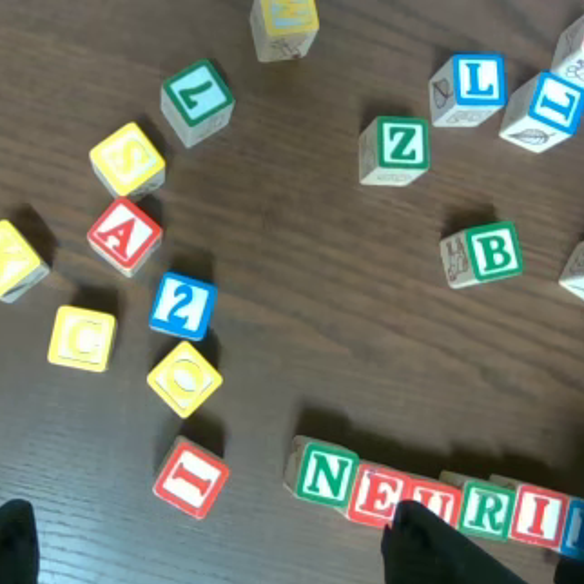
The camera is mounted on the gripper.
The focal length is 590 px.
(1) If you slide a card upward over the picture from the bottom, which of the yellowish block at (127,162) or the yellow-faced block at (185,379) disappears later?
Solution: the yellowish block
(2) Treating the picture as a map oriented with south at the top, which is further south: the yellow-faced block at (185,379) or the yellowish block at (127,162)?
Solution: the yellowish block
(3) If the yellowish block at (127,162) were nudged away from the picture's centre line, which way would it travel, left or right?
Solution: left
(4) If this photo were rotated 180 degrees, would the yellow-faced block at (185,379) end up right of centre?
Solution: yes
